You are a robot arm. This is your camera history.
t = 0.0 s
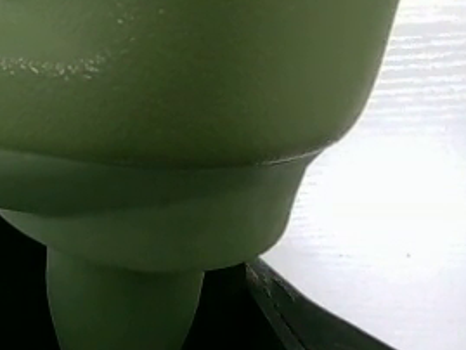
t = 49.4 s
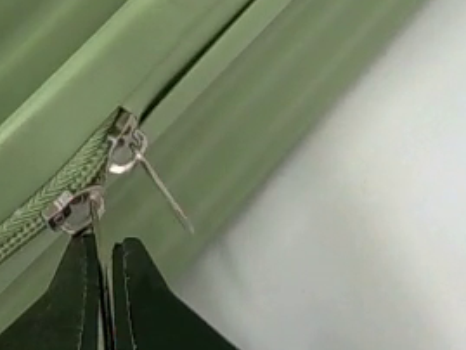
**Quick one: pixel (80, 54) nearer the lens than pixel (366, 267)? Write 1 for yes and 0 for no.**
1

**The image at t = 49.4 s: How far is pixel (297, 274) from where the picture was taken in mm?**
roughly 252 millimeters

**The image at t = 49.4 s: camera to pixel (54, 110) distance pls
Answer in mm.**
roughly 125 millimeters

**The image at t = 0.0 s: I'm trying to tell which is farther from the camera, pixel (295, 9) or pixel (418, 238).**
pixel (418, 238)

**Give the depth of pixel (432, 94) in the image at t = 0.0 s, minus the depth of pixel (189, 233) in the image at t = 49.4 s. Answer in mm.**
85 millimeters

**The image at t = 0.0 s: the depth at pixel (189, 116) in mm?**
roughly 74 millimeters

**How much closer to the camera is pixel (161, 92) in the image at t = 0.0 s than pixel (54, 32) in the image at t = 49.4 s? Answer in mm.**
48 millimeters

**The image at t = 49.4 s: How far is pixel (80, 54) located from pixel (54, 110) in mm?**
roughly 11 millimeters

